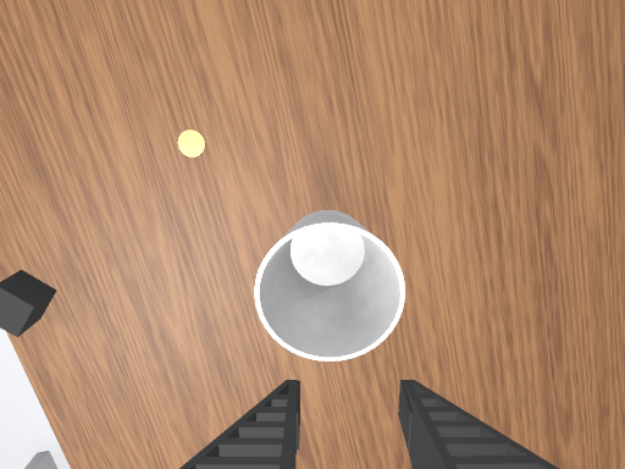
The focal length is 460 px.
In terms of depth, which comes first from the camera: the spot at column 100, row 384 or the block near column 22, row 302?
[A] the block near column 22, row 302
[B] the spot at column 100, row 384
[A] the block near column 22, row 302
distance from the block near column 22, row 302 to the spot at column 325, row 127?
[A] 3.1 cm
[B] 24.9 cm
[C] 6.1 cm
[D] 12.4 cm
[B] 24.9 cm
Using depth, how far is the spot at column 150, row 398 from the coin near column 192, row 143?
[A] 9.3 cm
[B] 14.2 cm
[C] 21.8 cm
[C] 21.8 cm
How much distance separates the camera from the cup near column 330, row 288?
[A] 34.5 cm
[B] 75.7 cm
[A] 34.5 cm
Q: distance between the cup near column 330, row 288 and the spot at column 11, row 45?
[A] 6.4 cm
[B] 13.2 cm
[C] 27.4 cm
[C] 27.4 cm
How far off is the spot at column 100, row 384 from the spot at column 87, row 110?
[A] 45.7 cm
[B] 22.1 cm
[B] 22.1 cm
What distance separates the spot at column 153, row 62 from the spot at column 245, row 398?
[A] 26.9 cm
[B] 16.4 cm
[A] 26.9 cm
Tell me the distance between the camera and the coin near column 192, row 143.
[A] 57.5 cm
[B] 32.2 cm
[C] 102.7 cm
[B] 32.2 cm
